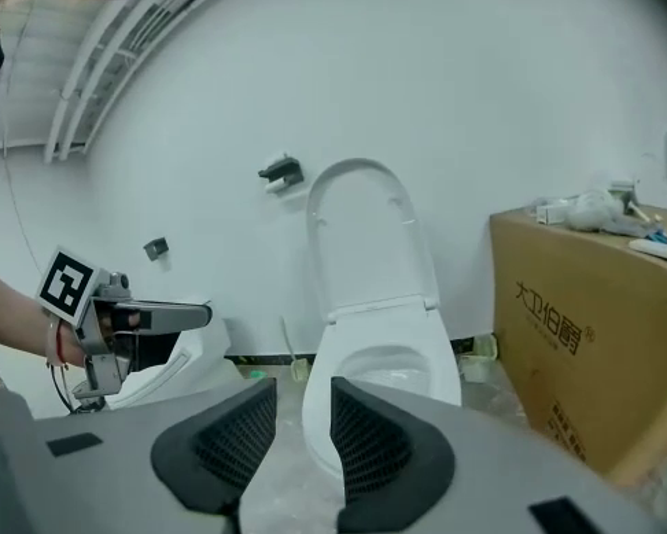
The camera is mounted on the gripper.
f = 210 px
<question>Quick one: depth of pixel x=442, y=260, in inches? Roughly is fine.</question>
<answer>about 35 in</answer>
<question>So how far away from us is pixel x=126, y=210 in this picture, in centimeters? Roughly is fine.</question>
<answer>about 125 cm</answer>
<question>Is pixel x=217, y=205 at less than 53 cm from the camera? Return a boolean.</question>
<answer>false</answer>
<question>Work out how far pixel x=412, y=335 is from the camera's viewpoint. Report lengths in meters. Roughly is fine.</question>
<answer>about 0.55 m</answer>
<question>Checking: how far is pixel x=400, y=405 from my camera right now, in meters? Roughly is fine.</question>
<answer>about 0.07 m</answer>
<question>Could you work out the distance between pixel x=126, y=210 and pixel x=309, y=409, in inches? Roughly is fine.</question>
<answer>about 82 in</answer>
